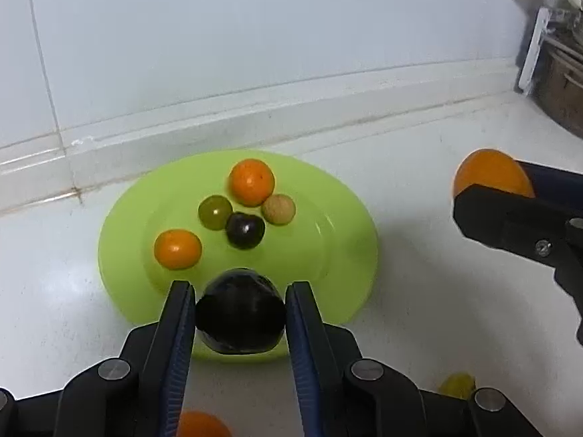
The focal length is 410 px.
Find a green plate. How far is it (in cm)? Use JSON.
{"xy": [345, 243], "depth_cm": 31.3}
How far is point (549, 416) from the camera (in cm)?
19.4
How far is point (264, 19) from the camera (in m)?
0.368
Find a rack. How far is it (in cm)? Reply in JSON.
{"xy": [532, 50], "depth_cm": 52.5}
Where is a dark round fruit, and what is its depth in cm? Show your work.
Pixel: (241, 322)
Edges: (240, 268), (240, 355)
Size in the image = 355 - 268 = 87 px
Physical size ~ 2.6 cm
Distance from the camera = focal length * physical size / size in the image = 410 * 2.6 / 87 = 12.3 cm
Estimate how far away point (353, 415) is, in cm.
6.9
